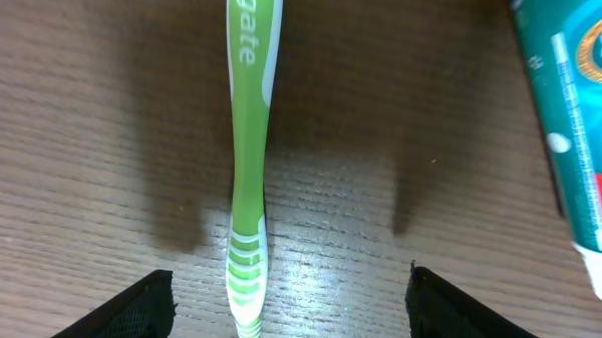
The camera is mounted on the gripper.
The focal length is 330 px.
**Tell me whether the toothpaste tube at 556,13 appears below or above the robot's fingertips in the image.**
Above.

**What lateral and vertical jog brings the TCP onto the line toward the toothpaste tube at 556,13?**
63 mm right, then 72 mm up.

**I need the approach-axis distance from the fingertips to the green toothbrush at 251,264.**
10 mm.

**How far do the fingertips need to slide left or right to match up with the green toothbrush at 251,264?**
9 mm left.

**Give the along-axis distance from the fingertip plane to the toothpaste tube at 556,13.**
11 mm.

